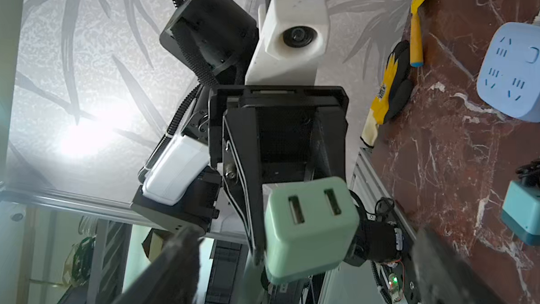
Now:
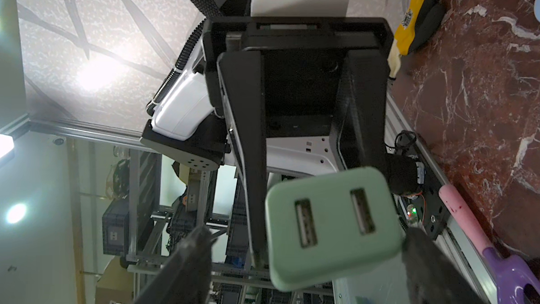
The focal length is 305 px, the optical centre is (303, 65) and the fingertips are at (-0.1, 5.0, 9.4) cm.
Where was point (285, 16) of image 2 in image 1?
[271, 85]
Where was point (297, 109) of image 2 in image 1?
[279, 157]
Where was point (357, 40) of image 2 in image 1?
[324, 100]
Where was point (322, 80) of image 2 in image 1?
[299, 130]
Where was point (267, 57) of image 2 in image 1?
[260, 112]
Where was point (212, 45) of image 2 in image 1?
[217, 105]
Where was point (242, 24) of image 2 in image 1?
[240, 90]
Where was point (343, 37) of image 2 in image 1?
[313, 99]
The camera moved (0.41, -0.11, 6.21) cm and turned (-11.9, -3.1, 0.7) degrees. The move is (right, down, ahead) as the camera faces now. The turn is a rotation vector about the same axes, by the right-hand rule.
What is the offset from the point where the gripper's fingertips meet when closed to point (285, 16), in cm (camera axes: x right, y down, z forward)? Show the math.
Match in image 1: (271, 85)
Lens distortion: small, but non-square pixels can throw off triangulation
Depth ≈ 15.6 cm
Right of the camera ≈ -0.9 cm
Down from the camera ≈ -2.3 cm
From the fingertips = (right, down, depth) − fingertips = (-0.9, -2.3, 15.6) − (-0.1, 5.0, 9.4) = (-0.8, -7.3, 6.2) cm
Between the fingers? no
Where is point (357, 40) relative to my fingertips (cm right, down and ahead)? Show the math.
Match in image 1: (324, 100)
Lens distortion: small, but non-square pixels can throw off triangulation
Depth ≈ 15.2 cm
Right of the camera = (x − centre x) × depth / focal length = (357 − 303) × 15.2 / 305 = 2.7 cm
Down from the camera = (y − centre y) × depth / focal length = (40 − 65) × 15.2 / 305 = -1.2 cm
From the fingertips = (right, down, depth) − fingertips = (2.7, -1.2, 15.2) − (-0.1, 5.0, 9.4) = (2.8, -6.2, 5.8) cm
Between the fingers? no
